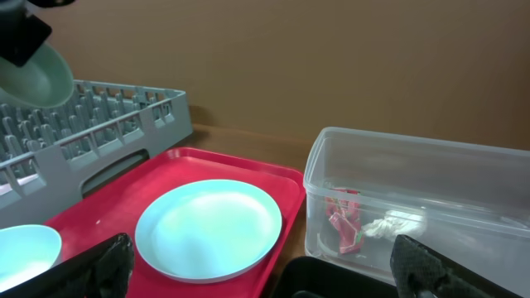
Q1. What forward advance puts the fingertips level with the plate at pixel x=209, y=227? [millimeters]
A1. 212

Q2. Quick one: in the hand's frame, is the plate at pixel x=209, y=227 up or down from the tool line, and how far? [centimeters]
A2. down by 17.5

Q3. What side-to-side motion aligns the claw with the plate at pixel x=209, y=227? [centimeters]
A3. left by 7.3

